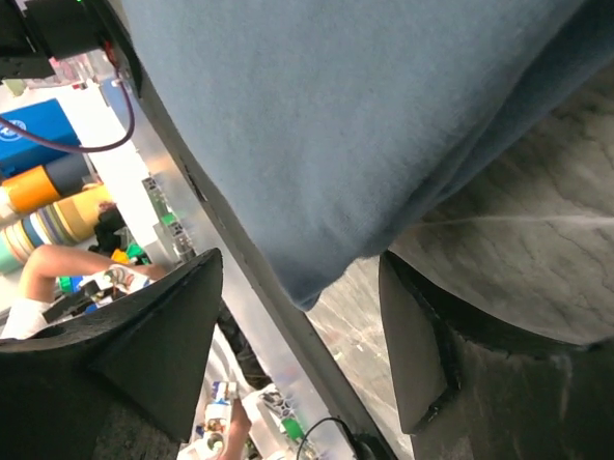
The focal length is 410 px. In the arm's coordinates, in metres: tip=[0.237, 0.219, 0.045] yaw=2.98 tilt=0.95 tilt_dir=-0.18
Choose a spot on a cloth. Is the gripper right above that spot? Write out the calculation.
Cloth: at (340, 156)
Going straight down, the gripper lands at: (368, 218)
Offset right in the image ≈ 0.015 m (measured parallel to the ground, though from here the point appears left of the landing spot)
Offset up in the image ≈ 0.059 m
Image right, in the arm's axes = (cos(yaw), sin(yaw)) = (cos(2.98), sin(2.98)) = (-0.987, 0.161)
Image up, in the arm's axes = (-sin(yaw), cos(yaw)) = (-0.161, -0.987)
Move = offset right × image right + offset up × image up = 0.015 × (-0.987, 0.161) + 0.059 × (-0.161, -0.987) = (-0.024, -0.056) m
New position = tip + move = (0.237, 0.219) + (-0.024, -0.056) = (0.213, 0.163) m
Distance to move = √((-0.024)² + (-0.056)²) = 0.061 m
Lined up (within 0.02 m)? 0.061 ≥ 0.02, so no
